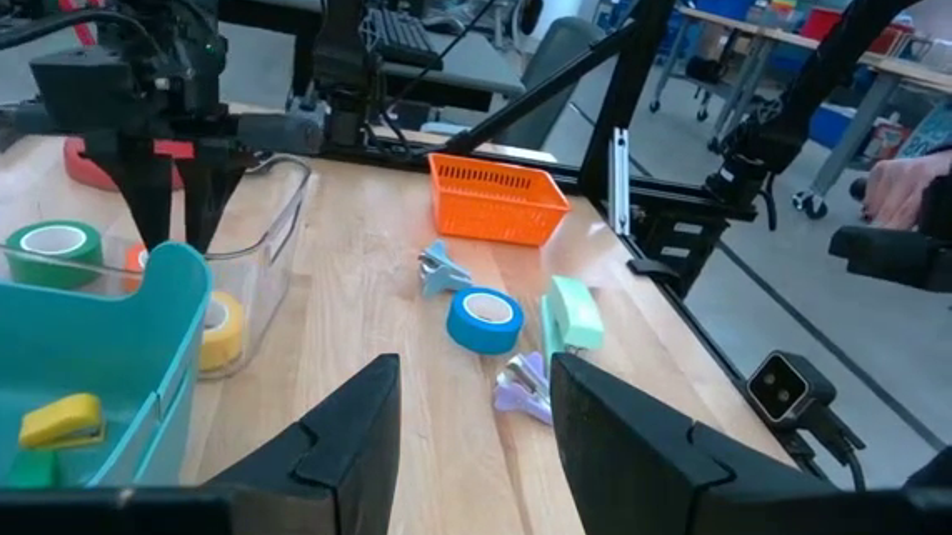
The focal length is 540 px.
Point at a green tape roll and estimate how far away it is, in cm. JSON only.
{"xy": [64, 239], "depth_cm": 41.6}
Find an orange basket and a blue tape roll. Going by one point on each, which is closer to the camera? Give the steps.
Orange basket: at (502, 204), depth ≈ 58.9 cm
Blue tape roll: at (487, 319), depth ≈ 44.3 cm
Depths: 44.3 < 58.9
Closer to the camera: blue tape roll
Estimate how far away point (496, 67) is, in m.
1.121
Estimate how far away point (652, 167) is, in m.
3.361
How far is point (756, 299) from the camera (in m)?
2.458
